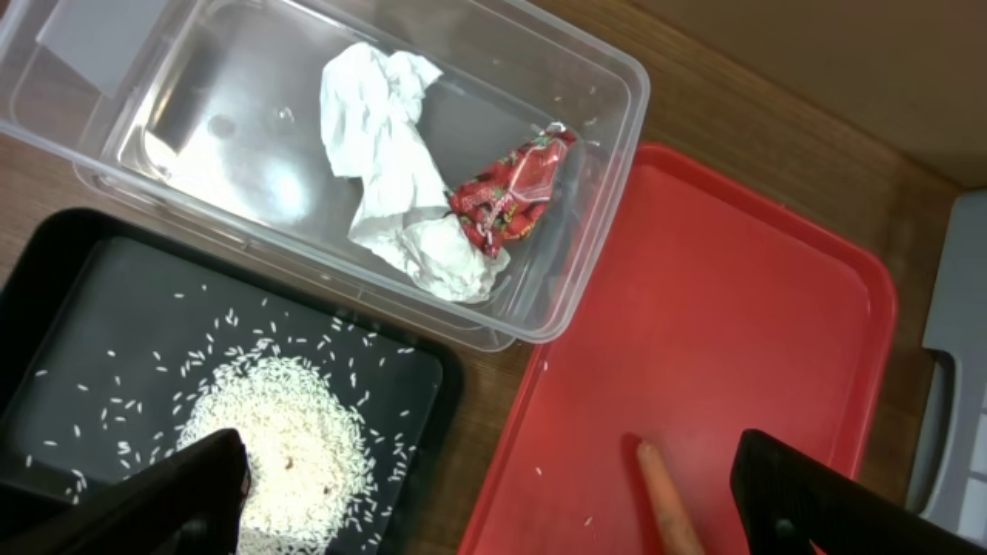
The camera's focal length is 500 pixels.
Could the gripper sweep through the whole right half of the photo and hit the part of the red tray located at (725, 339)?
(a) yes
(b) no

a

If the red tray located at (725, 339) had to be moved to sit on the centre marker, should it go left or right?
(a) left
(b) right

a

